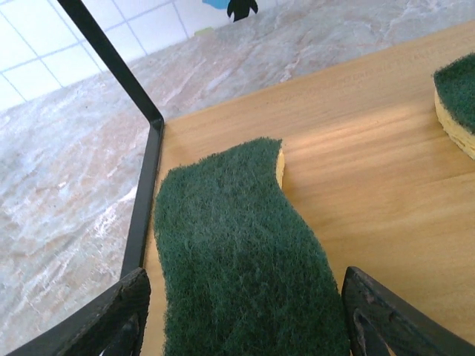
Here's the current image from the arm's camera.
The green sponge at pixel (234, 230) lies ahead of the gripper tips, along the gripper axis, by 3 centimeters.
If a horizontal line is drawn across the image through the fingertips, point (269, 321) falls below it.
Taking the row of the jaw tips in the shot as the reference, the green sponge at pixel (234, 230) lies above it.
